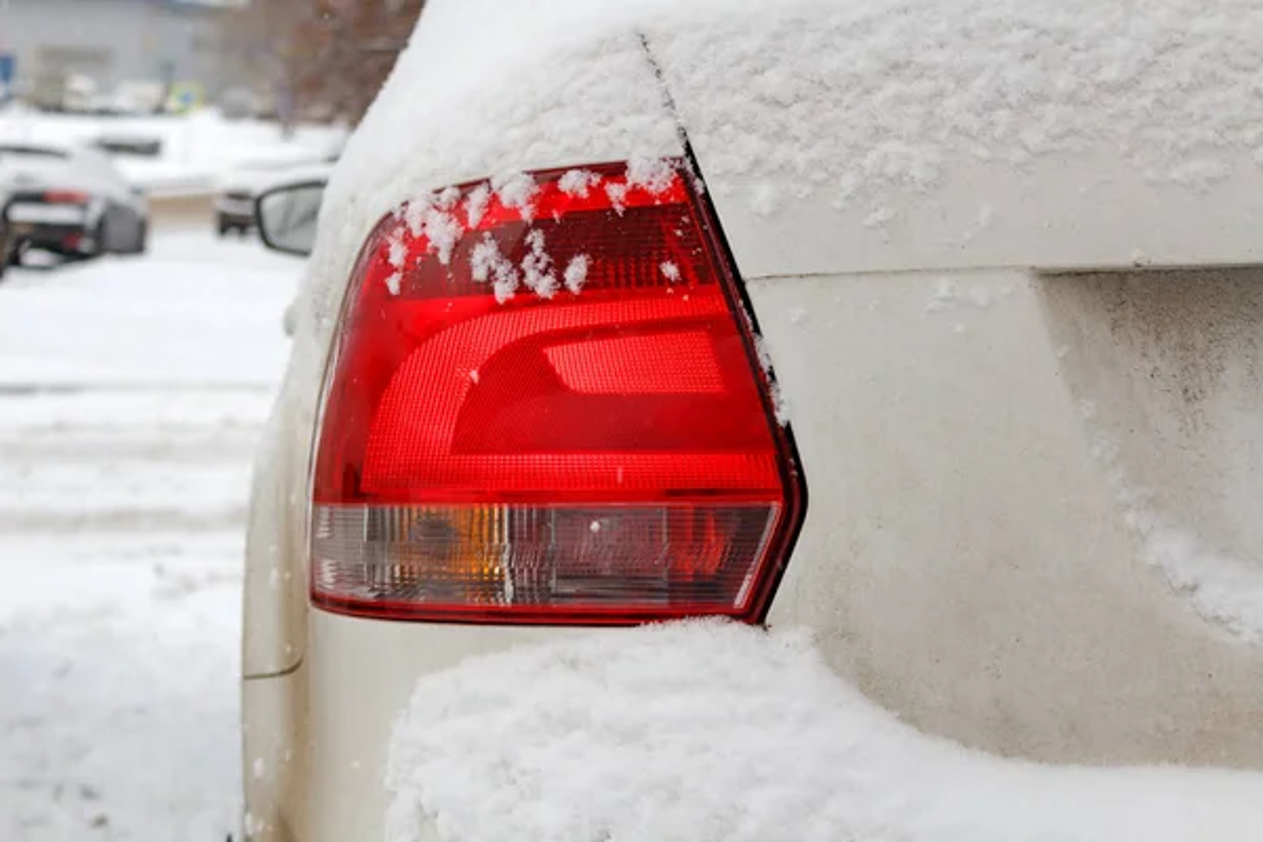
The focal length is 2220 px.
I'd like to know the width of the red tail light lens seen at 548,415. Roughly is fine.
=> 31cm
